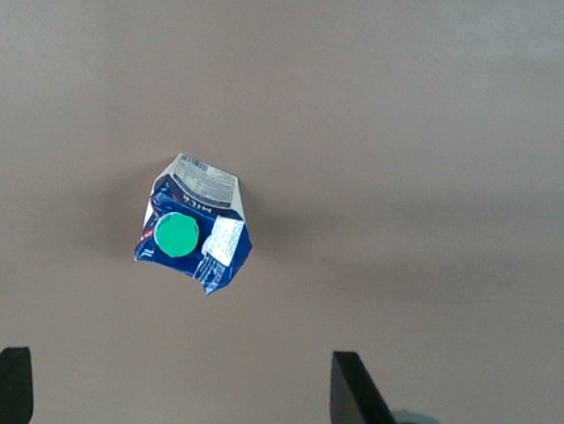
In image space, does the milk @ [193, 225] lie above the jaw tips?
Yes.
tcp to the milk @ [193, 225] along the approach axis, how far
Moving straight along its axis, the tool tip reaches the level of the milk @ [193, 225] after 21.7 cm.
